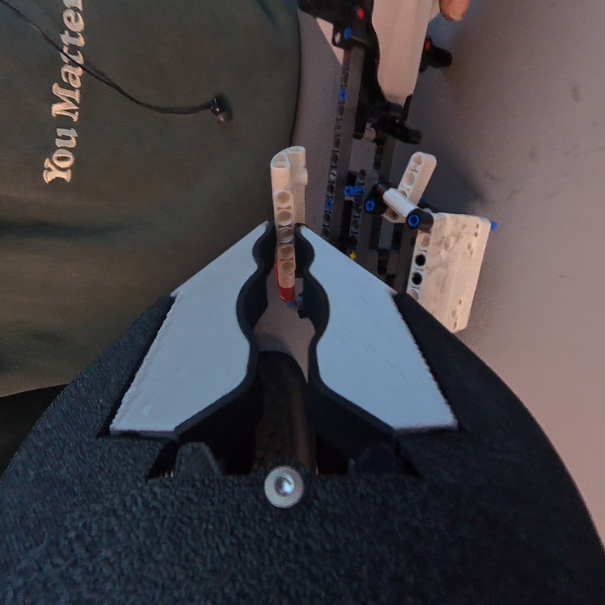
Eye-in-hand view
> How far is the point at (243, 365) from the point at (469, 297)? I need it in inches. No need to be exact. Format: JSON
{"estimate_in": 5}
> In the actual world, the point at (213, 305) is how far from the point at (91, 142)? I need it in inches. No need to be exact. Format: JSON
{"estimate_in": 9}
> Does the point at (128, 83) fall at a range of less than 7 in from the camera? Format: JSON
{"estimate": false}
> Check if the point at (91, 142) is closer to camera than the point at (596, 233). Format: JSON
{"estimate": false}
